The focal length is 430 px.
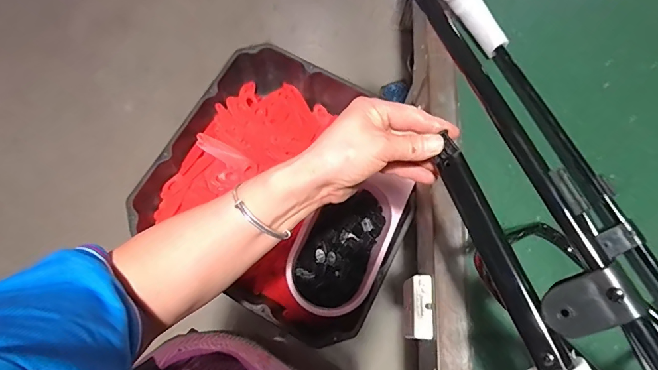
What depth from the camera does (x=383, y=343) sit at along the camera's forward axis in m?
1.281

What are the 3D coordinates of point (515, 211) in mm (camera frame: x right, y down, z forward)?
(271, 38, 617)

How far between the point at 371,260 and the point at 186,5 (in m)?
1.376

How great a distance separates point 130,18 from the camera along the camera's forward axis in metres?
1.632

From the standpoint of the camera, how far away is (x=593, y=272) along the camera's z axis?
285mm

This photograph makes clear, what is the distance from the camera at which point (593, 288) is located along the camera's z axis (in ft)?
0.934

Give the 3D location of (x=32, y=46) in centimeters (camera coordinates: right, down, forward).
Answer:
(-109.8, -51.5, 157.6)

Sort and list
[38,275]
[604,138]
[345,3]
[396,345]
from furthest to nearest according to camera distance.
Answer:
1. [345,3]
2. [396,345]
3. [604,138]
4. [38,275]

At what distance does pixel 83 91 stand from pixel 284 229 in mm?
1689

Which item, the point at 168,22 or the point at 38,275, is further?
the point at 168,22

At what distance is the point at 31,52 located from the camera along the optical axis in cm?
158.3

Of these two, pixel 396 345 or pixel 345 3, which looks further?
pixel 345 3

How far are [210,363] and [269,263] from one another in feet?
0.900

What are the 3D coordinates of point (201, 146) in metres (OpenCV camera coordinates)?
(-0.235, -0.071, 0.788)

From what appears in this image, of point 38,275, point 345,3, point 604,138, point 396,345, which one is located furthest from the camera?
point 345,3

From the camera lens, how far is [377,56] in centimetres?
165.6

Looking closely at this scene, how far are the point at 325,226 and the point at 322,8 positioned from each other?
110.3cm

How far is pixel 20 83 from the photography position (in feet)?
5.364

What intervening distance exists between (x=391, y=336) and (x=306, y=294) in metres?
0.661

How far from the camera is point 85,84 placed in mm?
1709

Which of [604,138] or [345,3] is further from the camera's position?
[345,3]

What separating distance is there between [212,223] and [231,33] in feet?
4.731

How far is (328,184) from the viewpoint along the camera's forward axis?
1.172 feet
